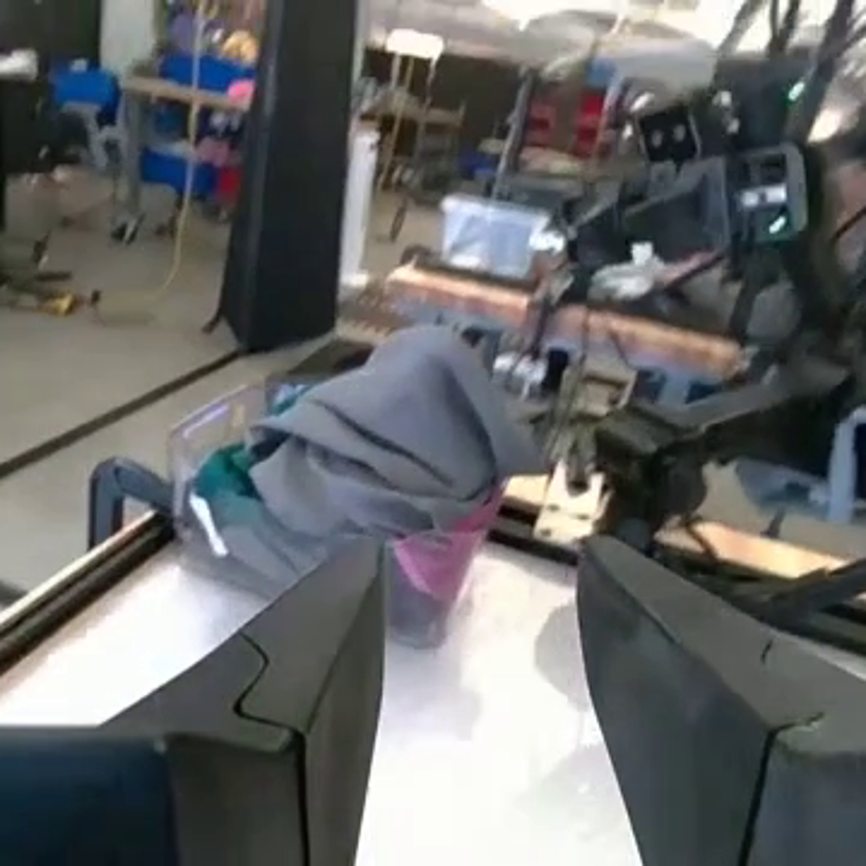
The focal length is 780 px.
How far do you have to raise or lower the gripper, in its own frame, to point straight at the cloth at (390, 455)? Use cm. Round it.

down: 14 cm

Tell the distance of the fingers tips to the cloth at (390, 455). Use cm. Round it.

43 cm

